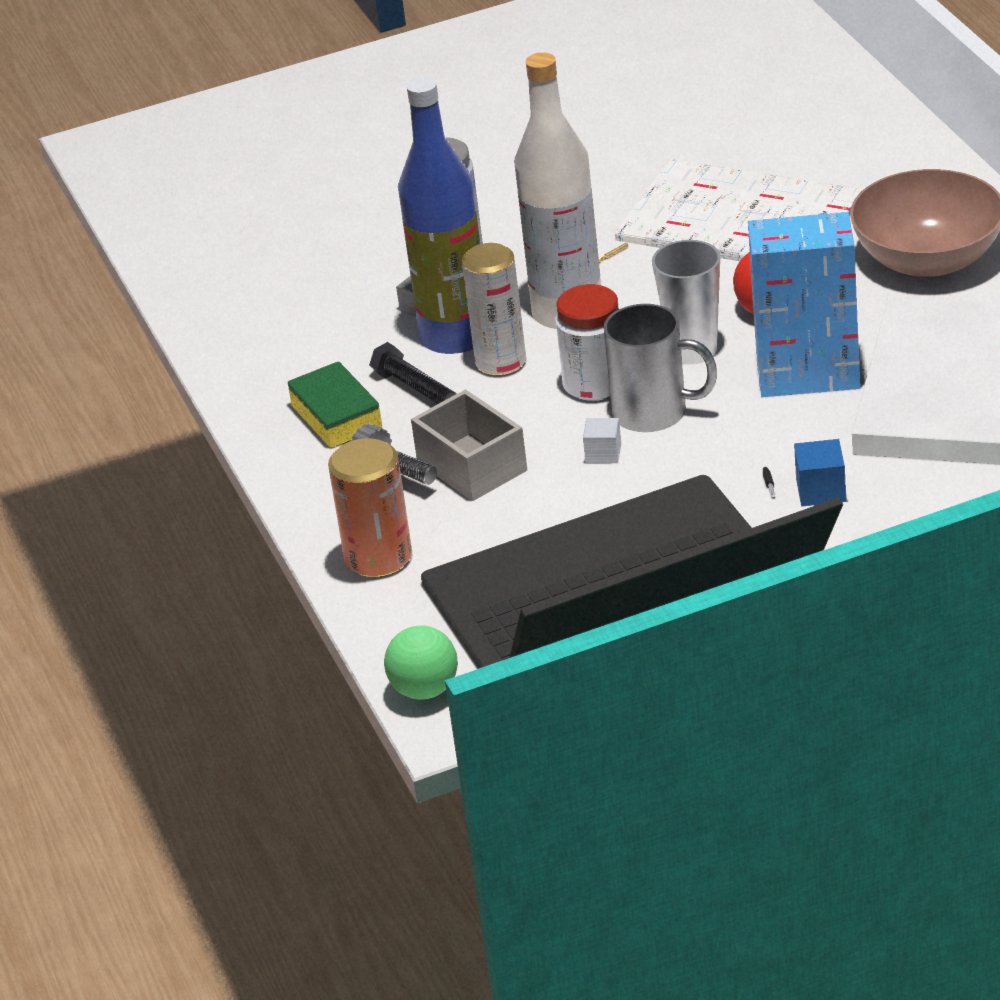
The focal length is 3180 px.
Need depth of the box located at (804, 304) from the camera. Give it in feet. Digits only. 10.2
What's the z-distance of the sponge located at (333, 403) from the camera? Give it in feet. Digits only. 10.5
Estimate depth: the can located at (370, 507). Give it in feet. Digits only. 9.7
